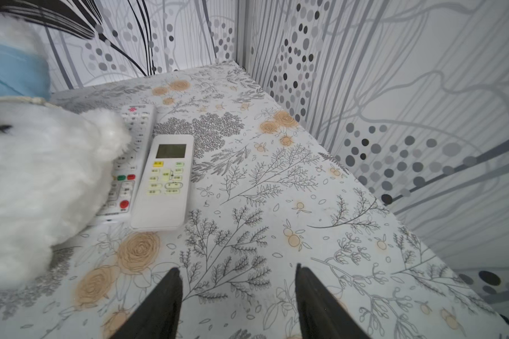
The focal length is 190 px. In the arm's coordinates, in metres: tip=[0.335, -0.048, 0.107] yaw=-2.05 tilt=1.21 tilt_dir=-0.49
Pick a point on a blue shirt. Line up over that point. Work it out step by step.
Blue shirt: pixel (14, 73)
Spot straight below the gripper: (237, 311)
Offset right in the image ≈ -0.208 m
Offset up in the image ≈ 0.148 m
Image right, in the arm's axes = (cos(yaw), sin(yaw)) = (cos(-2.05), sin(-2.05)) = (-0.461, -0.887)
Image up, in the arm's axes = (-sin(yaw), cos(yaw)) = (0.887, -0.461)
Move = offset right * image right + offset up * image up = -0.208 * (-0.461, -0.887) + 0.148 * (0.887, -0.461) = (0.227, 0.116) m
Goal = tip + move = (0.335, -0.048) + (0.227, 0.116) = (0.562, 0.068) m
Length of the move = sqrt(0.227^2 + 0.116^2) = 0.255 m
Lined up before the move (within 0.02 m)? 0.255 >= 0.02, so no
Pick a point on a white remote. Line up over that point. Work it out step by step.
White remote: pixel (159, 210)
Spot straight below the gripper: (237, 311)
Offset right in the image ≈ -0.081 m
Offset up in the image ≈ 0.076 m
Image right, in the arm's axes = (cos(yaw), sin(yaw)) = (cos(-2.05), sin(-2.05)) = (-0.461, -0.887)
Image up, in the arm's axes = (-sin(yaw), cos(yaw)) = (0.887, -0.461)
Move = offset right * image right + offset up * image up = -0.081 * (-0.461, -0.887) + 0.076 * (0.887, -0.461) = (0.105, 0.037) m
Goal = tip + move = (0.335, -0.048) + (0.105, 0.037) = (0.440, -0.011) m
Length of the move = sqrt(0.105^2 + 0.037^2) = 0.111 m
Lined up before the move (within 0.02 m)? 0.111 >= 0.02, so no
